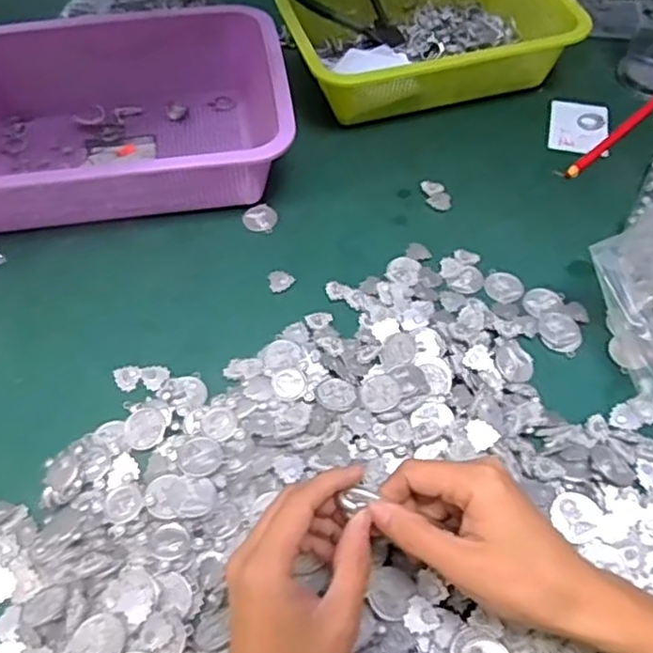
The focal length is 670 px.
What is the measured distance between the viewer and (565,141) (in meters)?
0.642

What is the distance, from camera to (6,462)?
0.442 m

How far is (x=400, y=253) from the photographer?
55.2cm

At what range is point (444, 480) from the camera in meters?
0.335

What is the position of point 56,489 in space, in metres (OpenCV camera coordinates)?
(-0.170, 0.103, 0.417)

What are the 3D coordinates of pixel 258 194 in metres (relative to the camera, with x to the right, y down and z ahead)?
(-0.059, -0.114, 0.577)

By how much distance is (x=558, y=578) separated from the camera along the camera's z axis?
32.1cm

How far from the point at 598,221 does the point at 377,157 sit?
0.201 m

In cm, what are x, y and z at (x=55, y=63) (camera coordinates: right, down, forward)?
(-26.6, -25.9, 64.4)

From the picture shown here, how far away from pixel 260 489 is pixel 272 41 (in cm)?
38.9

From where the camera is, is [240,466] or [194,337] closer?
[240,466]

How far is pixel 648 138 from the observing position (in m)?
0.639

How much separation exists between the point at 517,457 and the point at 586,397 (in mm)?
75

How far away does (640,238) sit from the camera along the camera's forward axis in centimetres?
53.2

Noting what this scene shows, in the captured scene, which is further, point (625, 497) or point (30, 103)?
point (30, 103)

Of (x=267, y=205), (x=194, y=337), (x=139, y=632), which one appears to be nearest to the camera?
(x=139, y=632)

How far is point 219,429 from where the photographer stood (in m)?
0.446

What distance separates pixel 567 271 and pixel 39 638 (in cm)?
45.6

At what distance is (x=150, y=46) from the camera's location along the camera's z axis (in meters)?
0.654

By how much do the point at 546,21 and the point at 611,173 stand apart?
7.06 inches

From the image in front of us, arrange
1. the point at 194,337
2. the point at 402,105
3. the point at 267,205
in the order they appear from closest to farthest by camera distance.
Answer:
the point at 194,337 → the point at 267,205 → the point at 402,105

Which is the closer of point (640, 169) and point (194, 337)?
point (194, 337)

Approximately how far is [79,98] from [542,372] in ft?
1.682
